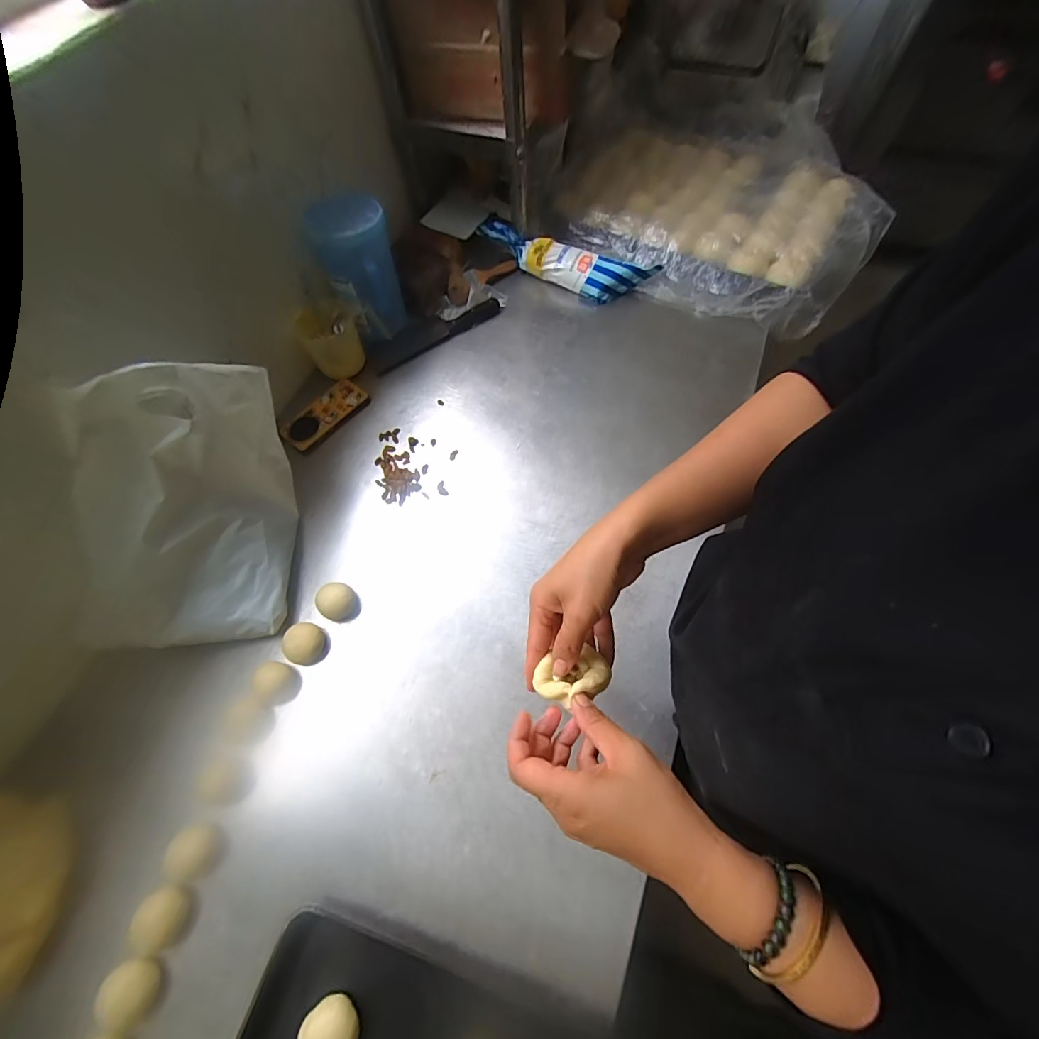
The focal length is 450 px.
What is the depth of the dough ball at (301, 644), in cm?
64.4
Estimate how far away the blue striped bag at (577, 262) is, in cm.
94.7
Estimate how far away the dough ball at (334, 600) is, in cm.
66.5
